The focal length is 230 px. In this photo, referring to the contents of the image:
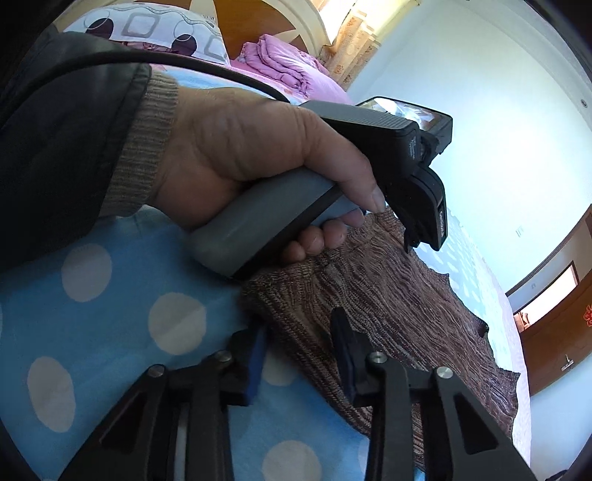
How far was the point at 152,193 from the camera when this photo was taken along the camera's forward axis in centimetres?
7.5

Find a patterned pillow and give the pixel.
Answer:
(147, 26)

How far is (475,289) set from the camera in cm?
39.7

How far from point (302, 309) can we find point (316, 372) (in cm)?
3.4

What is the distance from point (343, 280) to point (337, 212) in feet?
0.157

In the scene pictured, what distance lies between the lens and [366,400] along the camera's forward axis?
6.4 cm

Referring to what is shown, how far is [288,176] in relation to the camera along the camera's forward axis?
9.9 centimetres

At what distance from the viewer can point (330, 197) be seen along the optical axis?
0.111 m

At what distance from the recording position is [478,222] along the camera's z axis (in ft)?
5.282

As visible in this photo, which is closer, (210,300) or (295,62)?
(210,300)

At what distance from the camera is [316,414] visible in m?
0.090

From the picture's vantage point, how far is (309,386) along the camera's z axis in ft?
0.327

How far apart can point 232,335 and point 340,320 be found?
52 millimetres

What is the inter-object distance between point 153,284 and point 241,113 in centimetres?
8.1

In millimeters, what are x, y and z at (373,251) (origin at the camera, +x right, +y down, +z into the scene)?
(69, -3, 200)

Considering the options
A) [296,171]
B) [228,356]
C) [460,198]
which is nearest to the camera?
[228,356]

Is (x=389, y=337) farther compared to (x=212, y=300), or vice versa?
(x=389, y=337)

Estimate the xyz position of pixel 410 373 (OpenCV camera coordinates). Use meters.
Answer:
(0.043, 0.045, 0.071)
